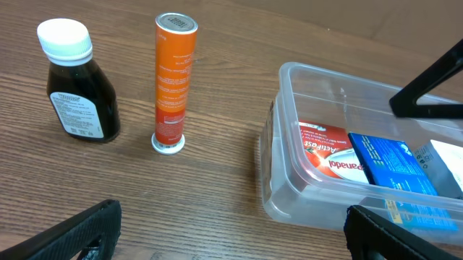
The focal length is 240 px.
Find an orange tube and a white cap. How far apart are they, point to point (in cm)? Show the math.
Orange tube: at (176, 26), depth: about 15.0 cm
White cap: at (63, 35), depth: about 15.7 cm
Difference in the image plane: about 7.8 cm
Depth difference = 15.7 - 15.0 = 0.7 cm
Total distance = sqrt(difference in the image plane^2 + depth difference^2) = sqrt(7.8^2 + 0.7^2) = 7.8 cm
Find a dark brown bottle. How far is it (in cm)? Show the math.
Pixel: (81, 93)
Edges: (48, 20), (103, 141)
Apparent size = sqrt((103 - 48)^2 + (141 - 20)^2) = 133 px
Actual size: about 11.0 cm
Depth = focal length * actual size / apparent size = 240 * 11.0 / 133 = 19.8 cm
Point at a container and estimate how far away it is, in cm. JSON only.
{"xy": [325, 97], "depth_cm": 24.9}
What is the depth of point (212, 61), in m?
0.368
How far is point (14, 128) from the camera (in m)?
0.221
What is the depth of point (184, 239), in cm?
19.6
